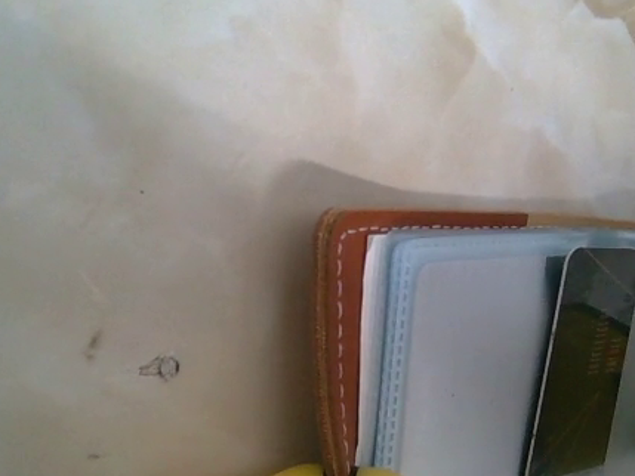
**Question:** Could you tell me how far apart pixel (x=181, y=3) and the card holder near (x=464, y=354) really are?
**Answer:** 7.0 cm

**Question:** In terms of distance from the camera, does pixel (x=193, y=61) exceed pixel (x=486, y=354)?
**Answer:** no

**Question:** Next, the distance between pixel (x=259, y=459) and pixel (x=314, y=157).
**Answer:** 4.8 cm

